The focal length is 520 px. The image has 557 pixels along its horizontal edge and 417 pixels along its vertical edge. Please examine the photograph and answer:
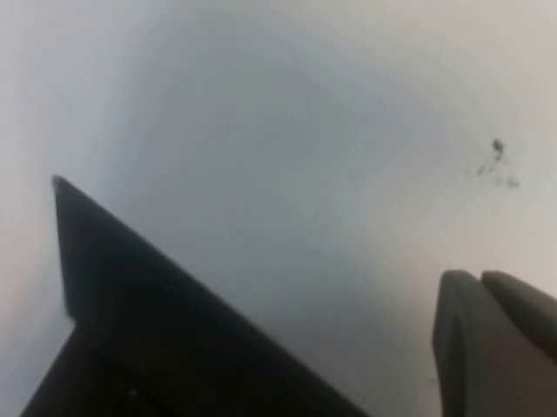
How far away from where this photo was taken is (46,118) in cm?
20.9

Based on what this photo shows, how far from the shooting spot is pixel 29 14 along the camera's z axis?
21.0 centimetres
